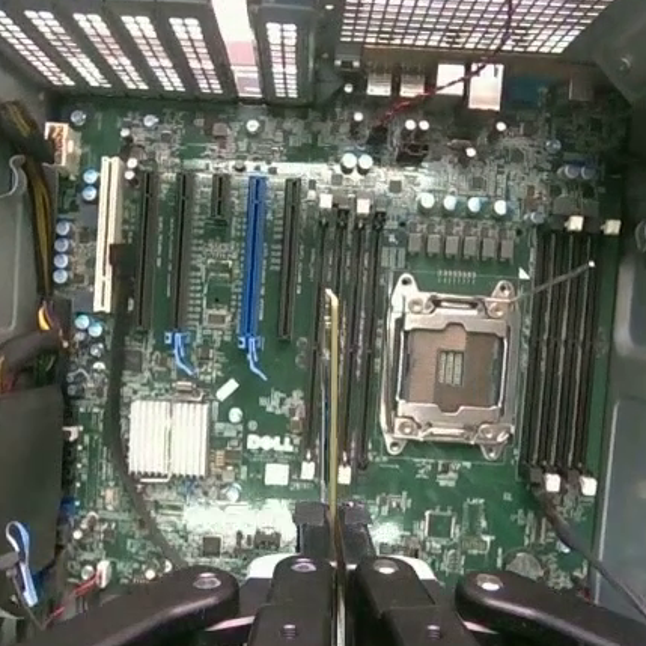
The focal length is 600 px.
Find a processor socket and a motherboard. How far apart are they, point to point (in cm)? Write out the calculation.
Processor socket: at (450, 344), depth ≈ 34.1 cm
Motherboard: at (371, 307), depth ≈ 34.2 cm
Difference in the image plane ≈ 5.0 cm
Depth difference = 34.2 - 34.1 = 0.1 cm
Total distance = √(difference in the image plane² + depth difference²) = √(5.0² + 0.1²) = 5.0 cm
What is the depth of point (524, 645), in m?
0.094
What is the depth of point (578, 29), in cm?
27.3
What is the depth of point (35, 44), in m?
0.278
